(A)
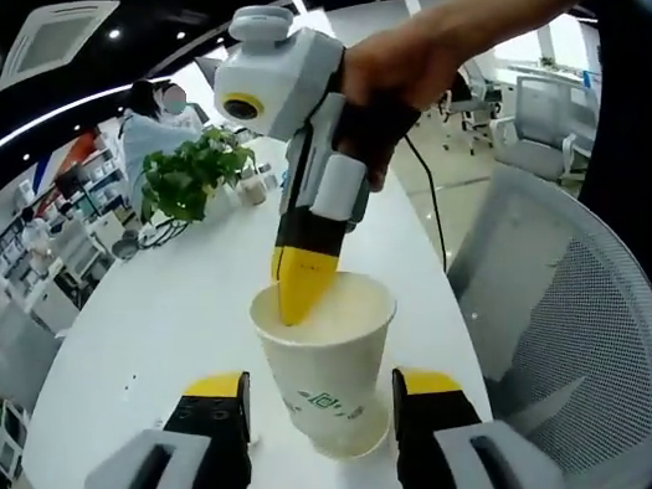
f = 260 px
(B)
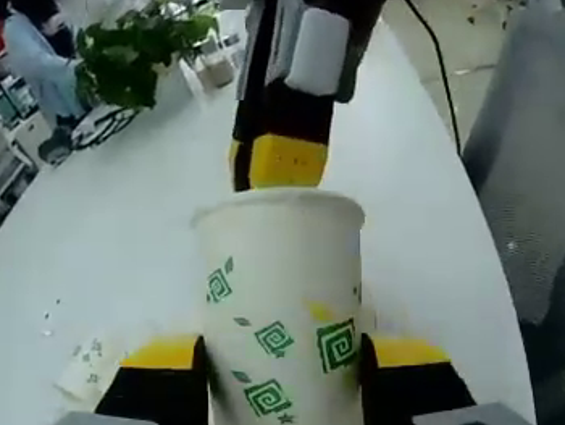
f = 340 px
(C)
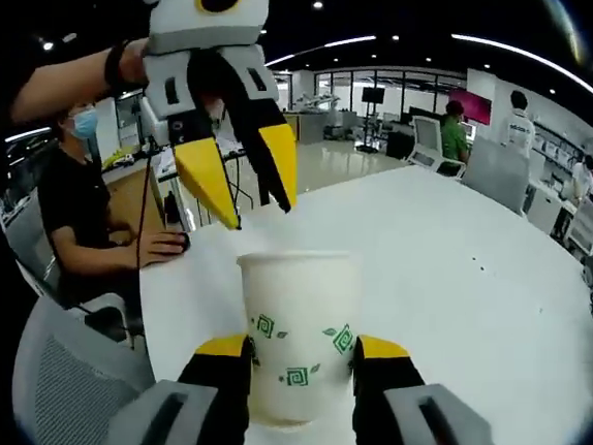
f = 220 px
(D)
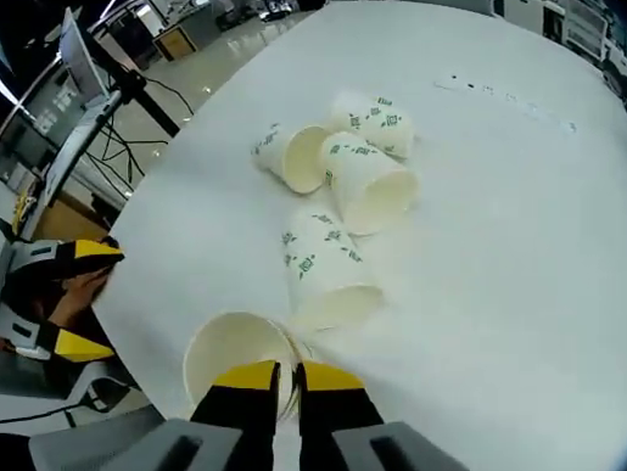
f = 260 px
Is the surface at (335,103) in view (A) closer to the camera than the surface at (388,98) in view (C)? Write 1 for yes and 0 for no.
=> 1
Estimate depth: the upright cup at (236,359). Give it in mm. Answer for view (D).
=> 139 millimetres
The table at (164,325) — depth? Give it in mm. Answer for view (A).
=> 481 millimetres
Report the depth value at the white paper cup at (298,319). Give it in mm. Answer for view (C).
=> 85 millimetres
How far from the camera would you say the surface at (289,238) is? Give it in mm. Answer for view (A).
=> 143 millimetres
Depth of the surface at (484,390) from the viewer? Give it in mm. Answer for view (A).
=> 230 millimetres
